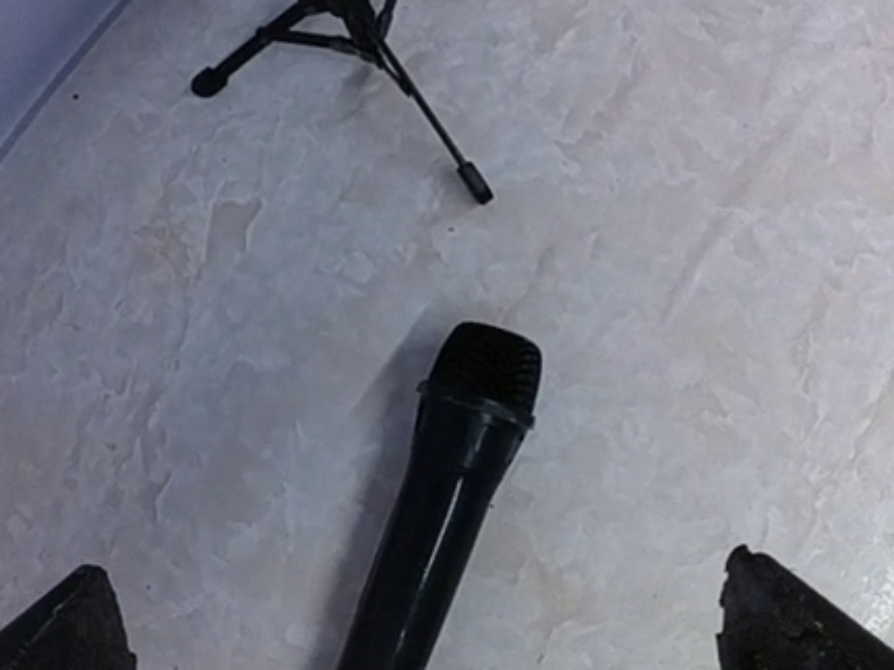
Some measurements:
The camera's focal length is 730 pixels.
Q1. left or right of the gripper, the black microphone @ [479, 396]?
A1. Right.

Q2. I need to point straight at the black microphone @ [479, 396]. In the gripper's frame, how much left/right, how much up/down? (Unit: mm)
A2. Right by 25 millimetres / down by 87 millimetres.

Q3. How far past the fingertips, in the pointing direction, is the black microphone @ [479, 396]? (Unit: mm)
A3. 163 millimetres.

